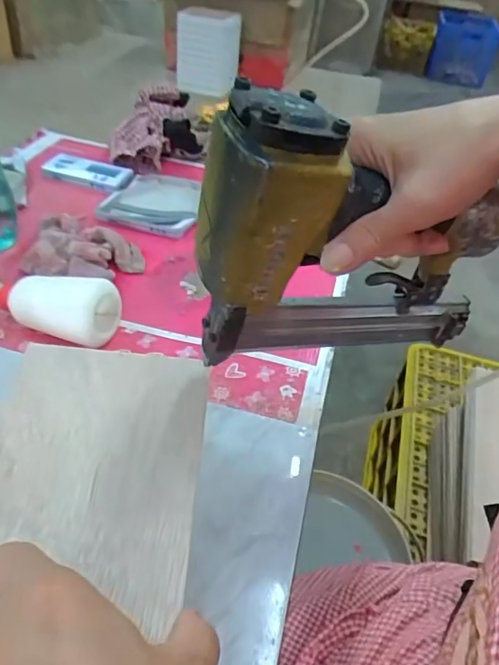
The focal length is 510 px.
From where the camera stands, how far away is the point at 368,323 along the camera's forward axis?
0.360 m

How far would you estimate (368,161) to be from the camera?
0.900ft

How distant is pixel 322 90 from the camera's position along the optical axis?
1329 mm

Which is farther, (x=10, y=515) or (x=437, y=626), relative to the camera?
(x=437, y=626)

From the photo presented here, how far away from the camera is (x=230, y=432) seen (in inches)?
16.63

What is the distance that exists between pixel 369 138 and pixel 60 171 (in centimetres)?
61.7

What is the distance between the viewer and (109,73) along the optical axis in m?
1.208

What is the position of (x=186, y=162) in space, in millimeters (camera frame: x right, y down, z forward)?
(-106, -287, 857)

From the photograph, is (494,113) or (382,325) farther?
(382,325)

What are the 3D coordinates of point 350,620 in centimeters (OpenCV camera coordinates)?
(7.1, 20.1, 35.5)

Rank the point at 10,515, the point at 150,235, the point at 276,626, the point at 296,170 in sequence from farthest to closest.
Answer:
1. the point at 150,235
2. the point at 276,626
3. the point at 10,515
4. the point at 296,170

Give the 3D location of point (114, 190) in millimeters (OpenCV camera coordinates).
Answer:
(-194, -205, 733)

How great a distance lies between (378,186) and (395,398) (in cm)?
90.6

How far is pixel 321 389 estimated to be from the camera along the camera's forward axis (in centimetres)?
47.8

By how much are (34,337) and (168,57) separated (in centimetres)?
98.2

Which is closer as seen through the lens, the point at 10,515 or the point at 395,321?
the point at 10,515

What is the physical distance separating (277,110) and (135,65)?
126.9cm

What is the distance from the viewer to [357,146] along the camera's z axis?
27.3 cm

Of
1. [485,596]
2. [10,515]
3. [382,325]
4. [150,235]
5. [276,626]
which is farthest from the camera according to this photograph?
[150,235]

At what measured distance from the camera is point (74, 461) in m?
0.282

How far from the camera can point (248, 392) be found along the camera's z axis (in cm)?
47.0

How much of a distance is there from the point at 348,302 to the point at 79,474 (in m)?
0.199

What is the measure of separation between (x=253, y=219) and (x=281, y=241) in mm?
20
